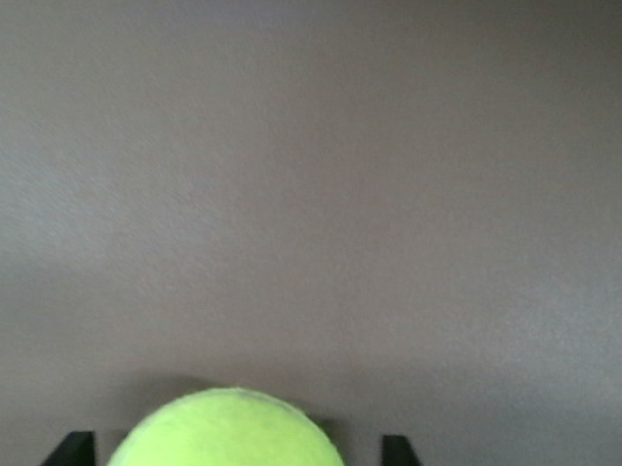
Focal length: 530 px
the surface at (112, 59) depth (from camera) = 18.0 centimeters
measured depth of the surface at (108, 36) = 18.1 centimeters
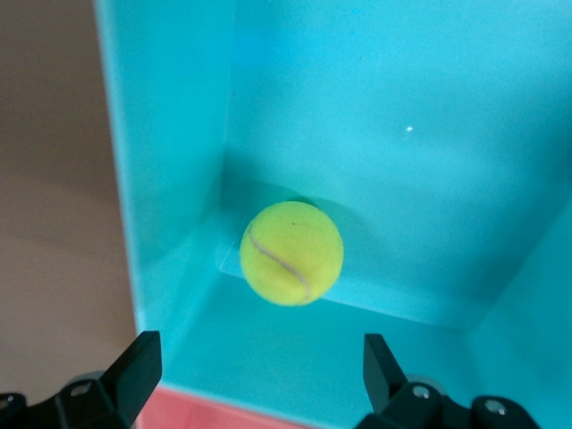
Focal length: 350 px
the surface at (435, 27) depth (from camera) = 16.3 centimeters
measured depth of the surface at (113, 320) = 32.3 centimeters
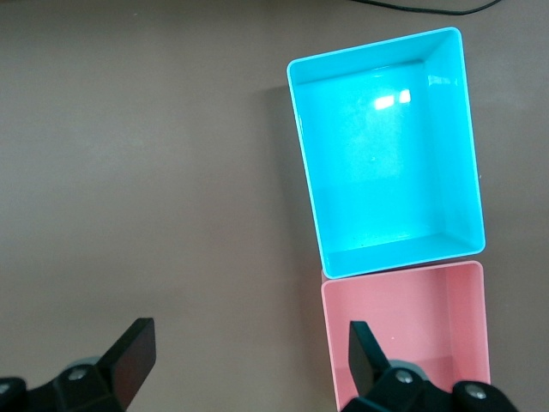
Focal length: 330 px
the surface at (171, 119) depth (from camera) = 57.2 centimeters
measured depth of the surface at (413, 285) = 59.2 centimeters
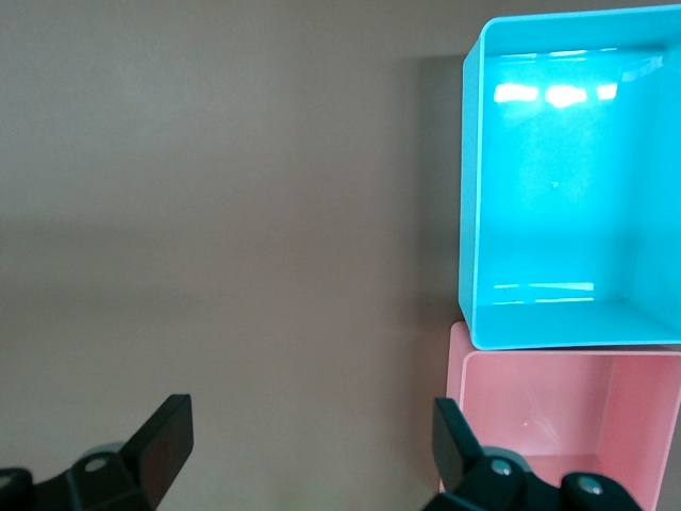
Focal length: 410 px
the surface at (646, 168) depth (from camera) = 48.5 centimeters
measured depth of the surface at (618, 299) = 52.4 centimeters
